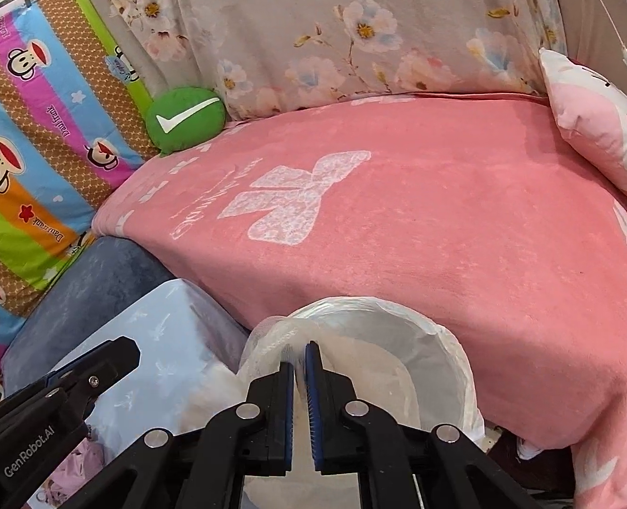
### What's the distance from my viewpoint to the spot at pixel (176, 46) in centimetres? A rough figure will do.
Approx. 85 centimetres.

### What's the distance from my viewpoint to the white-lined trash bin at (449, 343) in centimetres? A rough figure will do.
Approx. 25 centimetres.

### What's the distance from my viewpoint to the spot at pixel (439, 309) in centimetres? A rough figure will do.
Approx. 27 centimetres.

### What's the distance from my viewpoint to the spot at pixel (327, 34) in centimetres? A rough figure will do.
Approx. 67 centimetres.

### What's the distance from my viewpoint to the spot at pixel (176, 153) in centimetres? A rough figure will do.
Approx. 108 centimetres.

